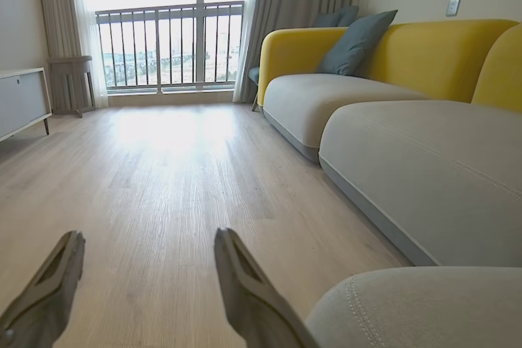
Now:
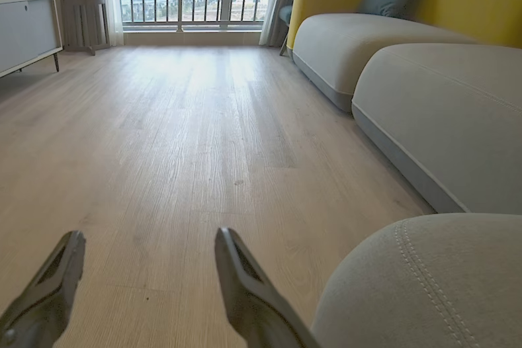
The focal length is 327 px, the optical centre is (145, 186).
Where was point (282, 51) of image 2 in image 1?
[254, 107]
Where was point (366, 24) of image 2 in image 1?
[325, 84]
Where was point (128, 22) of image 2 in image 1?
[111, 86]
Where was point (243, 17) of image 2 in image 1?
[218, 77]
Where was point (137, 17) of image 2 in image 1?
[121, 81]
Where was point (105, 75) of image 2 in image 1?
[93, 136]
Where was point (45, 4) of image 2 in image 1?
[36, 77]
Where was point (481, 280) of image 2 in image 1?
[402, 321]
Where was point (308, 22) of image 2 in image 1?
[274, 83]
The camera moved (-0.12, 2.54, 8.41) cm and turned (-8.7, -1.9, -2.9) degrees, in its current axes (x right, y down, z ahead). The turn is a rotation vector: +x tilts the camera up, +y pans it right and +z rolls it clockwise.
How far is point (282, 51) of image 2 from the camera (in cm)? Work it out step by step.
Same point in image 1: (254, 107)
Lens distortion: small
Without the rotation = (254, 107) rotated by (8.7, 1.9, 2.9) degrees = (277, 57)
Parallax in y = 57 - 51 = 6 px, too small to triangulate
Depth ~ 279.4 cm
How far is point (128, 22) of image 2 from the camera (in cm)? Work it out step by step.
Same point in image 1: (111, 86)
Lens distortion: small
Without the rotation = (111, 86) rotated by (8.7, 1.9, 2.9) degrees = (127, 28)
Parallax in y = 28 - 22 = 6 px, too small to triangulate
Depth ~ 356.5 cm
